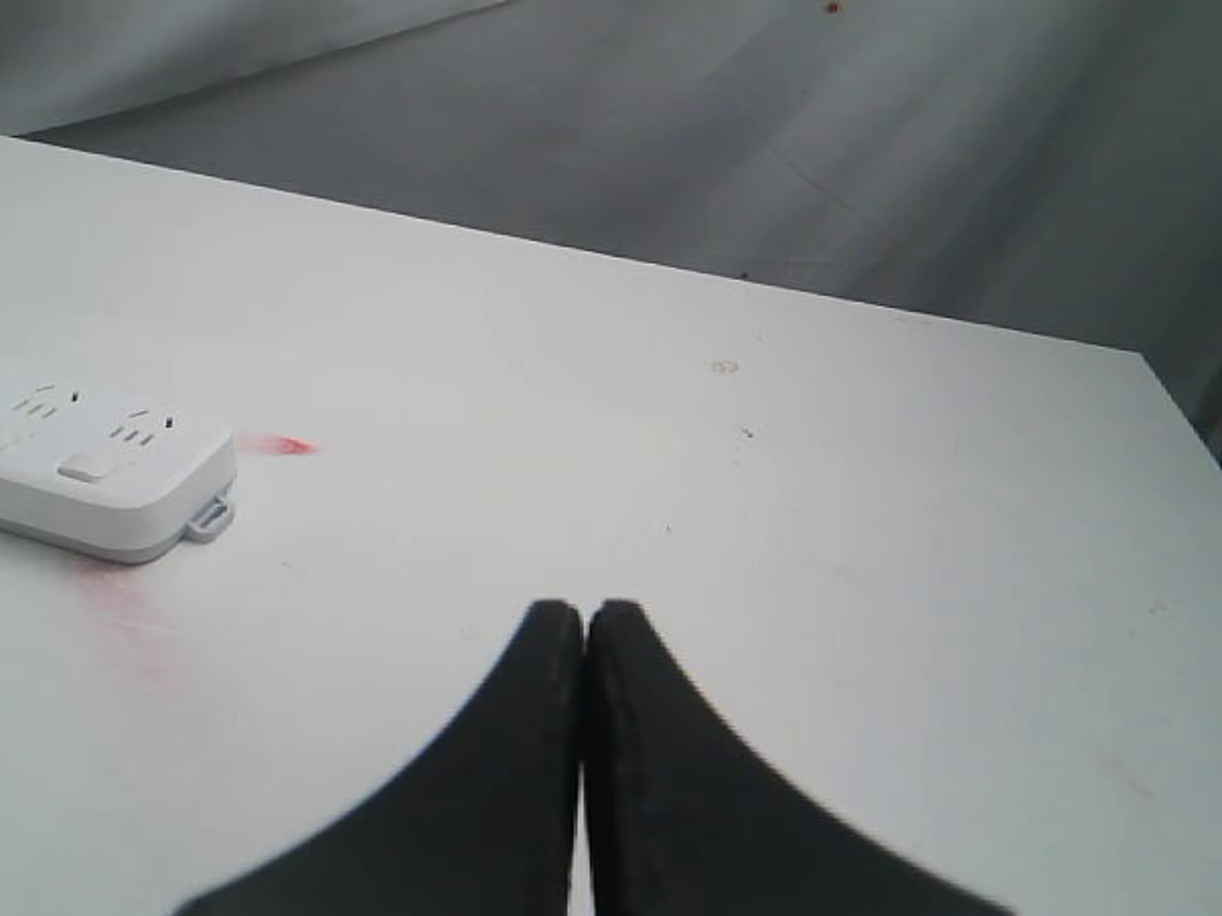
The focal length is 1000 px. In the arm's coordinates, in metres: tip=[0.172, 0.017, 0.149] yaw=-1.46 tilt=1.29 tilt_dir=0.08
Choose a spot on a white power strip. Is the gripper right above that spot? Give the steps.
White power strip: pixel (80, 467)
Where the gripper would land: below the image
Offset right in the image ~ -0.161 m
Offset up in the image ~ 0.214 m
Image right, in the arm's axes = (cos(yaw), sin(yaw)) = (cos(-1.46), sin(-1.46)) = (0.111, -0.994)
Image up, in the arm's axes = (-sin(yaw), cos(yaw)) = (0.994, 0.111)
Move = offset right * image right + offset up * image up = -0.161 * (0.111, -0.994) + 0.214 * (0.994, 0.111) = (0.195, 0.184) m
Goal = tip + move = (0.172, 0.017) + (0.195, 0.184) = (0.367, 0.201) m
Distance to move = sqrt(0.195**2 + 0.184**2) = 0.268 m
Lined up (within 0.02 m)? 0.268 >= 0.02, so no
